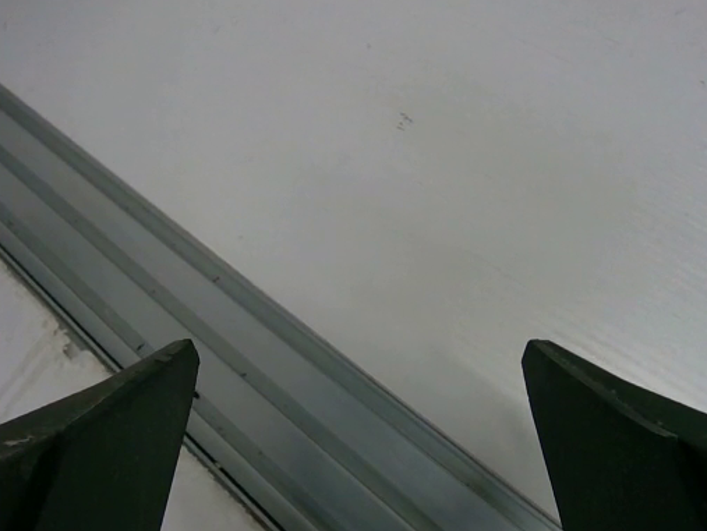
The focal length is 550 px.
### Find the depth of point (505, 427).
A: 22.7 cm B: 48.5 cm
A: 22.7 cm

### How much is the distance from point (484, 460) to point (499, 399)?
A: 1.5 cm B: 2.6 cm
B: 2.6 cm

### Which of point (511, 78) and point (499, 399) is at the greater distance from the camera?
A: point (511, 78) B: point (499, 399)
A: point (511, 78)

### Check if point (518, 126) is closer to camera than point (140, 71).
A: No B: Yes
B: Yes

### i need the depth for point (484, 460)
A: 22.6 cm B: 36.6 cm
A: 22.6 cm

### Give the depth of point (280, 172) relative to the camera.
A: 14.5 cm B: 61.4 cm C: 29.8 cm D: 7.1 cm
C: 29.8 cm

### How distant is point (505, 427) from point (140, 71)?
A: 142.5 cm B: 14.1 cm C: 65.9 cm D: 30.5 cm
D: 30.5 cm

